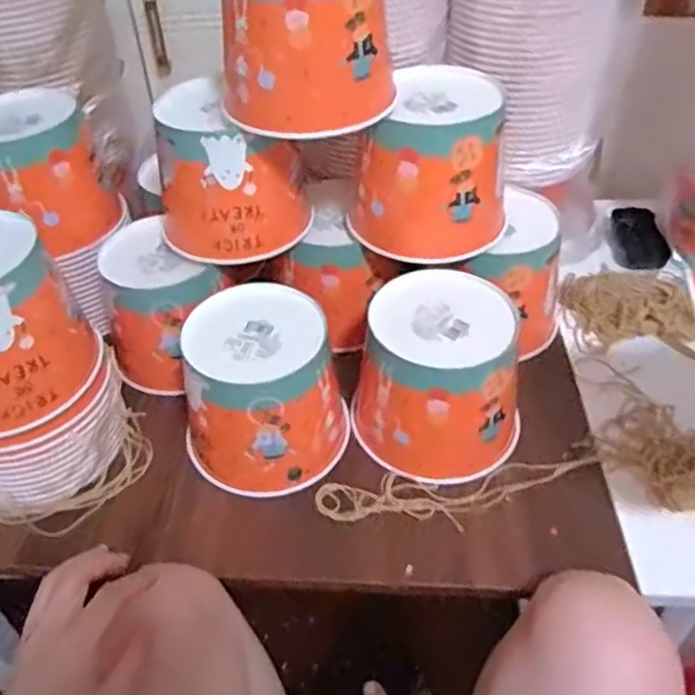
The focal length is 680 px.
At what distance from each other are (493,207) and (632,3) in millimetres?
243

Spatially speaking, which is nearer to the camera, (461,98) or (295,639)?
(461,98)

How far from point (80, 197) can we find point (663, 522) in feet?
2.10

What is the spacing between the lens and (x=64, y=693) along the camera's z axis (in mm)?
386

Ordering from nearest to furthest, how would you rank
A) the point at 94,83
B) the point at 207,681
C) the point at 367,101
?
the point at 207,681 < the point at 367,101 < the point at 94,83

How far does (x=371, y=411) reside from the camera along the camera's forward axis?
24.86 inches

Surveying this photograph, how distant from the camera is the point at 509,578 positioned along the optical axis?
0.61 meters

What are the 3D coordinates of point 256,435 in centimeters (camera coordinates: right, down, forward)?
(-7.9, 7.4, 57.6)

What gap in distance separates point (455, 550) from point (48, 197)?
520 millimetres

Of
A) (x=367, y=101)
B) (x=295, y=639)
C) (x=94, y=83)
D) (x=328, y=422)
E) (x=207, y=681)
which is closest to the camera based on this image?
(x=207, y=681)

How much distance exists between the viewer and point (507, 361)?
23.02 inches

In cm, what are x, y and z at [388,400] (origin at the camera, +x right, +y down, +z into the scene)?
(3.4, 4.5, 60.2)

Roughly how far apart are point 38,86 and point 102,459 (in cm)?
41.8

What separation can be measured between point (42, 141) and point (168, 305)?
0.20m

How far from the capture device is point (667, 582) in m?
0.59

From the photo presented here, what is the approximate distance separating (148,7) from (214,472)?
57.9cm

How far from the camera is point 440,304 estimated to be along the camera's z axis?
0.62m

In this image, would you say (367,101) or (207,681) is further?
(367,101)

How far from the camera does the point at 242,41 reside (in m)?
0.53

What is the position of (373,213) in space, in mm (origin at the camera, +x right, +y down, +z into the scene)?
(24, -130, 648)

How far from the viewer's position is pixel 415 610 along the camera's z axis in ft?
2.81

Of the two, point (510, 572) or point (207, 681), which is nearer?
point (207, 681)

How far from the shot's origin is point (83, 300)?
0.67 metres
